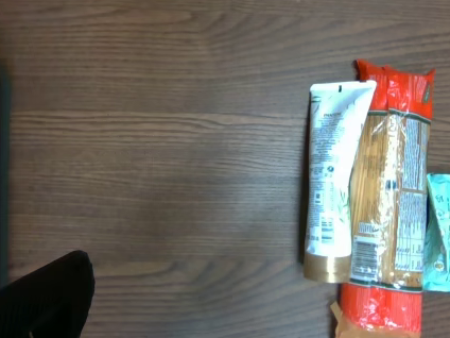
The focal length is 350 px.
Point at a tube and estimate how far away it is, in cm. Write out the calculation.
Location: (341, 99)
Edge pixels: (335, 282), (342, 82)
Size in pixels = sqrt((342 - 335)^2 + (282 - 82)^2) = 200 px
Physical size: about 20.8 cm
Distance = focal length * physical size / size in pixels = 350 * 20.8 / 200 = 36.4 cm
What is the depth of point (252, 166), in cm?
38.7
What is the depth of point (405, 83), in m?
0.374
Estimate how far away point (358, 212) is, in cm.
36.5
